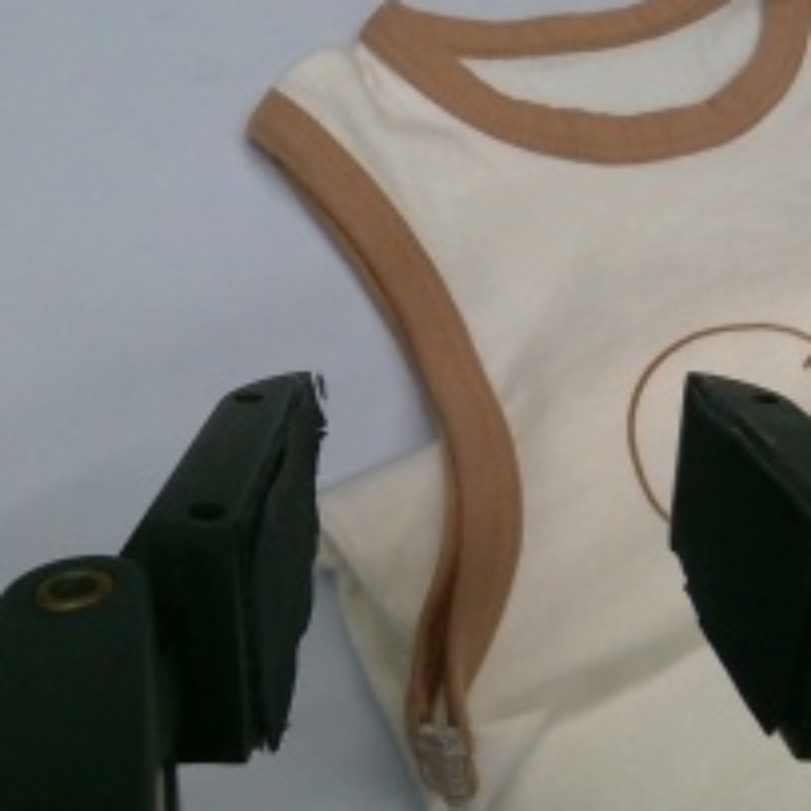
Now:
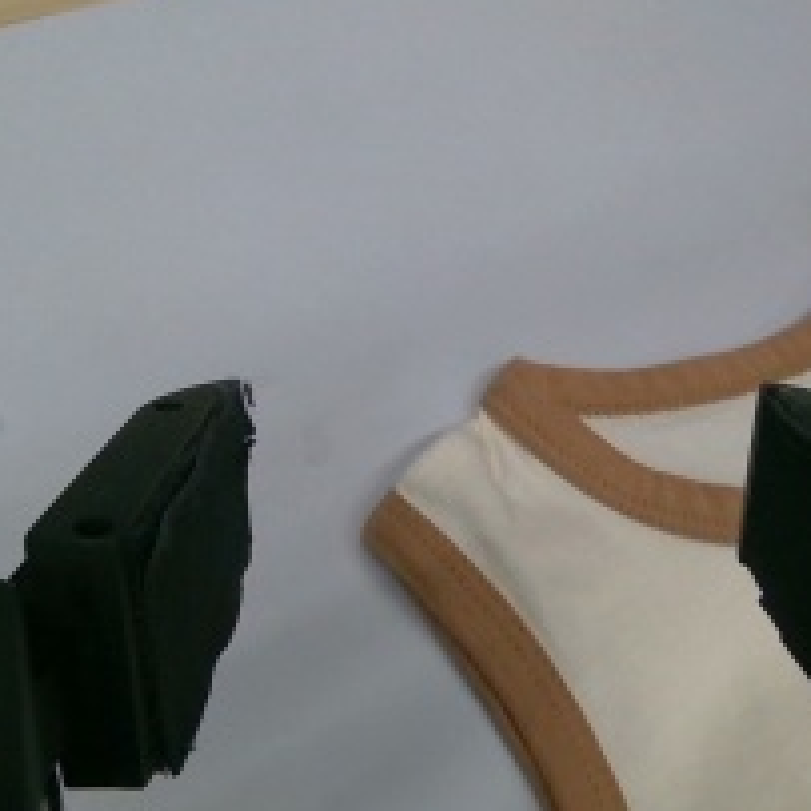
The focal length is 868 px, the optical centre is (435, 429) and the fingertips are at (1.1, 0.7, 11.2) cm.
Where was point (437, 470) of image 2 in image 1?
[314, 74]
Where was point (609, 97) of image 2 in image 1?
out of view
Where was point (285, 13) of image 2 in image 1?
out of view
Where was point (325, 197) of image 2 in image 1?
out of view
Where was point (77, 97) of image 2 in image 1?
out of view
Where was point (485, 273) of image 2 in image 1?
out of view
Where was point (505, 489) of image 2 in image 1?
[377, 98]
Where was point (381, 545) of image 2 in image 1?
[259, 132]
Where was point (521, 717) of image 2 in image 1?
[375, 261]
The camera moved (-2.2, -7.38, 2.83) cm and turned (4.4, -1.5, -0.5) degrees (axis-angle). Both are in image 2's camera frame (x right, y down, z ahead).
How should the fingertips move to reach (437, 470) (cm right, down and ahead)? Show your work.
Same point in image 1: (314, 74)
Lens distortion: small
With the camera's turn undone = (314, 74) rotated by (-4.4, 1.5, 0.5) degrees = (343, 150)
Disparity in y = 150 - 470 = -320 px
Pixels from centre = 150 - 429 = -279 px
Depth = (focal length · move down - pixels from centre · move ahead) / disparity = (868 · (-7.38) - (-279) · 2.83) / (-320) = (-6405.84 - (-789.57)) / (-320) = -5616.27 / (-320) = 17.6 cm
Right of the camera = (x - centre x) · depth / focal length = (437 - 435) · 17.6 / 868 = 0.0 cm
Down from the camera = (y - centre y) · depth / focal length = (470 - 429) · 17.6 / 868 = 0.8 cm
Offset = (right, down, depth) - fingertips = (0.0, 0.8, 17.6) - (1.1, 0.7, 11.2) = (-1.1, 0.1, 6.4) cm
If I closed now, would that point be between the fingertips? no
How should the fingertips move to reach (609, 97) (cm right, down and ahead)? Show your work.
Same point in image 1: out of view, so can't triangulate
Depth ≈ 24.0 cm
Right of the camera = (x - centre x) · depth / focal length = (609 - 435) · 24.0 / 868 = 4.8 cm
Down from the camera = (y - centre y) · depth / focal length = (97 - 429) · 24.0 / 868 = -9.2 cm
Offset = (right, down, depth) - fingertips = (4.8, -9.2, 24.0) - (1.1, 0.7, 11.2) = (3.7, -9.9, 12.8) cm
If I closed now, would that point be between the fingertips? no
